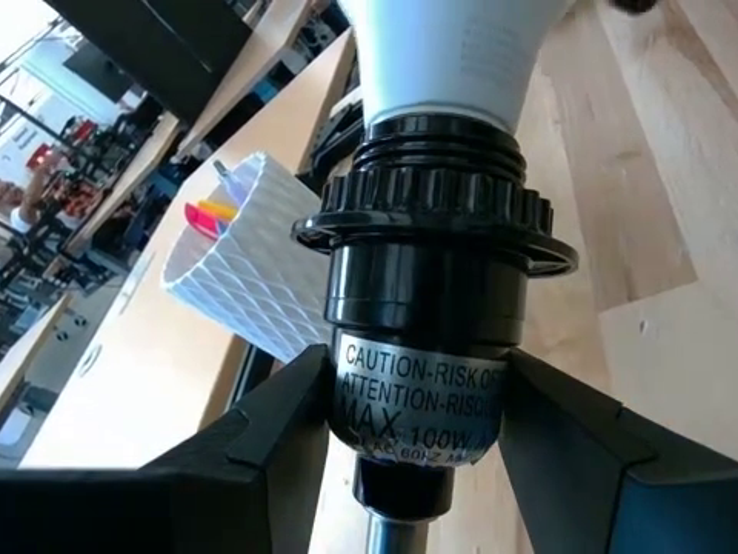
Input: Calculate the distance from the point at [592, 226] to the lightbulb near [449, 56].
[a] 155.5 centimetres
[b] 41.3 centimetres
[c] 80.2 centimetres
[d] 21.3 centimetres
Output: [d]
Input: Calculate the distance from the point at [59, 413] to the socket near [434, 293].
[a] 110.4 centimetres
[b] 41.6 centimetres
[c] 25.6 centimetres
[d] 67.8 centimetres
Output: [a]
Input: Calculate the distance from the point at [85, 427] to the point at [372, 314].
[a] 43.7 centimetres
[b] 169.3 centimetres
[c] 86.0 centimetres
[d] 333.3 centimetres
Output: [c]
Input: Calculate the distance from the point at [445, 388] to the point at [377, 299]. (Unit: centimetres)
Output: 1.8 centimetres
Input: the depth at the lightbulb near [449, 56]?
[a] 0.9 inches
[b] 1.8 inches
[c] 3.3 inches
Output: [c]
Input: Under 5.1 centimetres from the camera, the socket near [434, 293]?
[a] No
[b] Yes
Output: [a]
